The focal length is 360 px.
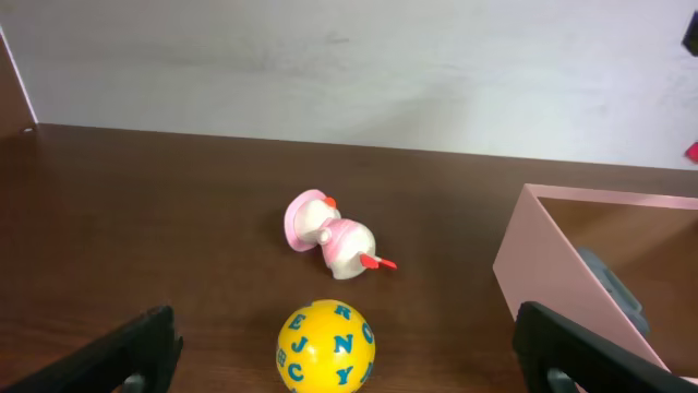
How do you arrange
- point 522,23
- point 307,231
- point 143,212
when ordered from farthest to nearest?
point 522,23 > point 143,212 > point 307,231

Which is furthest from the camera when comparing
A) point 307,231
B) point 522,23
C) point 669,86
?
point 669,86

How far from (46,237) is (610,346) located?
0.471 metres

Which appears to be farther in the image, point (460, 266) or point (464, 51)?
point (464, 51)

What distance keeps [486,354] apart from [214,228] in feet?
0.985

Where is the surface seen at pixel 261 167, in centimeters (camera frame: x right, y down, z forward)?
(-13.2, -4.4, 52.6)

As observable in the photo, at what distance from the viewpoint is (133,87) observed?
1.884 feet

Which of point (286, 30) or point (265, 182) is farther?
point (286, 30)

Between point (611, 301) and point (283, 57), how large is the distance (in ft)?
1.681

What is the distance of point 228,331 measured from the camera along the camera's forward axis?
0.934 feet

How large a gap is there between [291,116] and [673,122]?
650 mm

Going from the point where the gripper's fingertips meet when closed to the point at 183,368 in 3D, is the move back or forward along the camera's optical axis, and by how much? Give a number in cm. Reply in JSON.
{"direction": "forward", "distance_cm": 16.0}

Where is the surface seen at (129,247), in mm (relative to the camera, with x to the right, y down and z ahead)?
(-227, 51, 360)

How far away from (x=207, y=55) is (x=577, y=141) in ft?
2.088

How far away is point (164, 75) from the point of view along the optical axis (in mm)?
565

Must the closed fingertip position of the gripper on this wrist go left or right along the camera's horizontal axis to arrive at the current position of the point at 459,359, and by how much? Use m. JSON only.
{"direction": "right", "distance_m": 0.087}

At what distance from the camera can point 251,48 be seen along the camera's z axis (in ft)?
1.787

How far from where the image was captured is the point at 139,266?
1.107ft

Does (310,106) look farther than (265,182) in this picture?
Yes

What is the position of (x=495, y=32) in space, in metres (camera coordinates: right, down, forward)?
(0.219, -0.249, 0.531)

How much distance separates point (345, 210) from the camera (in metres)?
0.448

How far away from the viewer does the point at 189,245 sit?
14.57 inches

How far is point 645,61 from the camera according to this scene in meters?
0.549

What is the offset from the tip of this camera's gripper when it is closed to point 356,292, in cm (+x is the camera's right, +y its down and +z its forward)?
(0.6, 5.5, 23.7)

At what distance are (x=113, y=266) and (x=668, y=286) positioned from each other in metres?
0.551

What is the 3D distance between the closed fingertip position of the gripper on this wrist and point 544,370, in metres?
0.049

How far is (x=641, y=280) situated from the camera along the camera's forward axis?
362 millimetres
